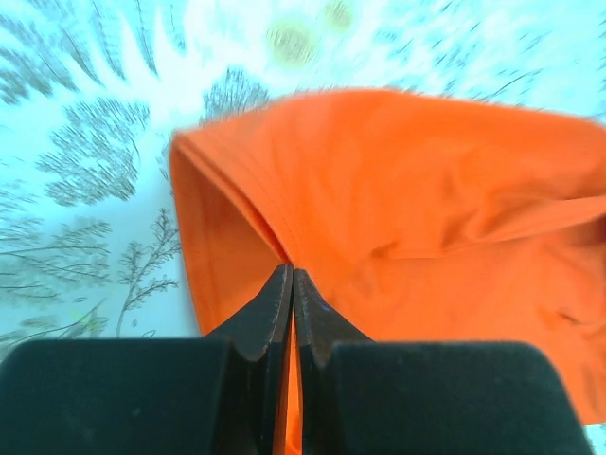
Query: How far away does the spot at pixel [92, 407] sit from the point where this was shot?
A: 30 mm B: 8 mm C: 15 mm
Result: A
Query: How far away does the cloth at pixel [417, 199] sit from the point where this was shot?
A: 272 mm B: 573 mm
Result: A
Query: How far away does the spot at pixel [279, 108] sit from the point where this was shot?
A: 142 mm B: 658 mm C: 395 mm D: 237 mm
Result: D
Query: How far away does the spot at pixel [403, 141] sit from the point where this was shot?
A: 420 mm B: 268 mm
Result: B
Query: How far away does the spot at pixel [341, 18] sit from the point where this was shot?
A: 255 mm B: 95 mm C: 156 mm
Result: A
